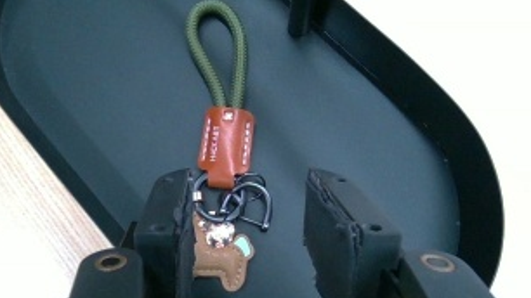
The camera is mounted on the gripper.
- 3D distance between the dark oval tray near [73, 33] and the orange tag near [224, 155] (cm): 12
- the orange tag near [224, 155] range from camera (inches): 7
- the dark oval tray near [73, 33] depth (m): 0.22
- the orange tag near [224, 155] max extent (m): 0.04
